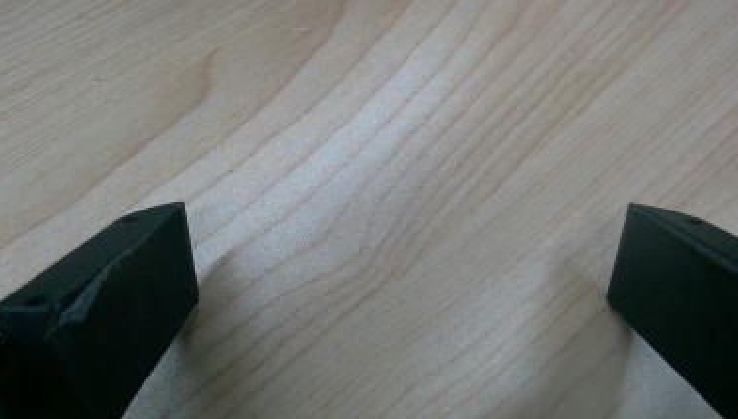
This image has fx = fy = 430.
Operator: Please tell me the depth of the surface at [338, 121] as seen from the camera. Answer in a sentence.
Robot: The depth of the surface at [338, 121] is 79 mm.
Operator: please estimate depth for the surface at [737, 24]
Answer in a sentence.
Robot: The surface at [737, 24] is at a depth of 92 mm.
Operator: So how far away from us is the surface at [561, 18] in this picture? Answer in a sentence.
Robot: The surface at [561, 18] is at a depth of 92 mm.
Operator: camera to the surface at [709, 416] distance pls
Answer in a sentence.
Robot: The surface at [709, 416] appears at a camera distance of 62 mm.
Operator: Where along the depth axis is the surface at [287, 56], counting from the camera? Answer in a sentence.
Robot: The picture puts the surface at [287, 56] at a depth of 85 mm.
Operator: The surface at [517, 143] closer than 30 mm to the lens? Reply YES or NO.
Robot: NO
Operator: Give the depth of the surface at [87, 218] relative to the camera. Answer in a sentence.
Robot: From the lens, the surface at [87, 218] is about 70 mm away.
